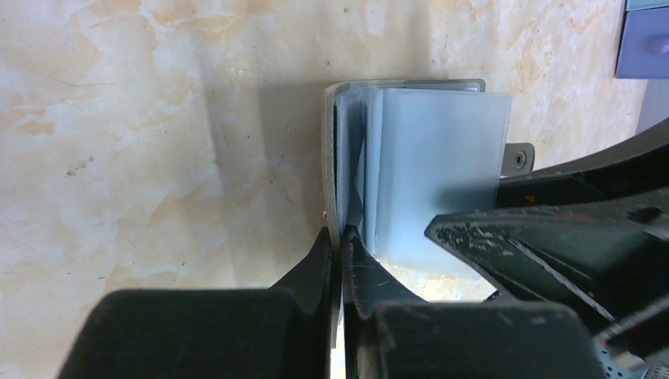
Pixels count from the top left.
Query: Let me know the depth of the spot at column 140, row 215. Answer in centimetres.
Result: 12.5 cm.
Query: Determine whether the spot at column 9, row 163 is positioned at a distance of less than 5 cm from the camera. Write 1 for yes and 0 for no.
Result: 0
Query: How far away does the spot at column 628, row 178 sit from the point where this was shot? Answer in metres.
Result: 0.144 m.
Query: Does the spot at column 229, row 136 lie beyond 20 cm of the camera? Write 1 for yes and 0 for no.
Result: 0
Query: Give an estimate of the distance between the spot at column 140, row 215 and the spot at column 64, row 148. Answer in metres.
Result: 0.032 m.
